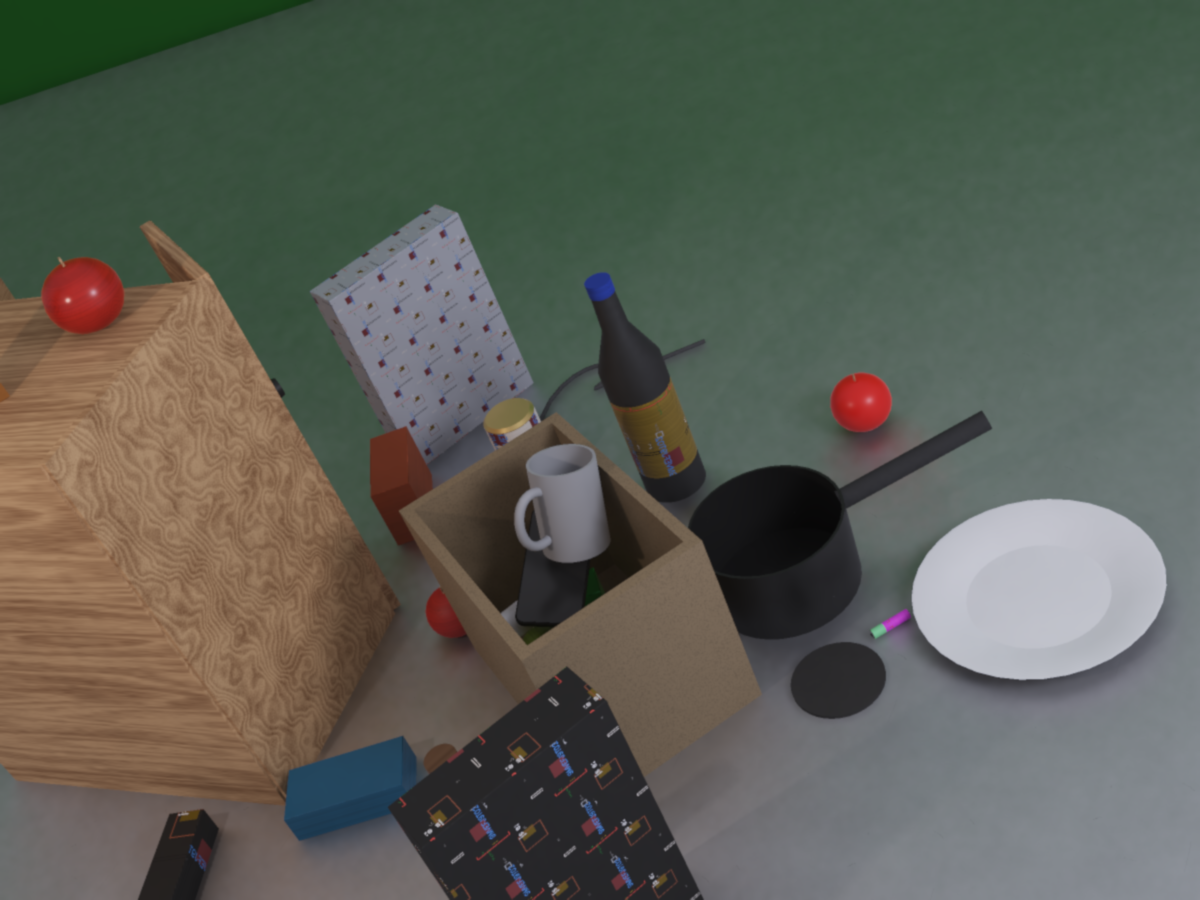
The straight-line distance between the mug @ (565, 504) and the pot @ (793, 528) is 0.3 m.
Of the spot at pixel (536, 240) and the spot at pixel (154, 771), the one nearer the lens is the spot at pixel (154, 771).
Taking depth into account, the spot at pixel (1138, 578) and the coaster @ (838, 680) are 0.3 m apart.
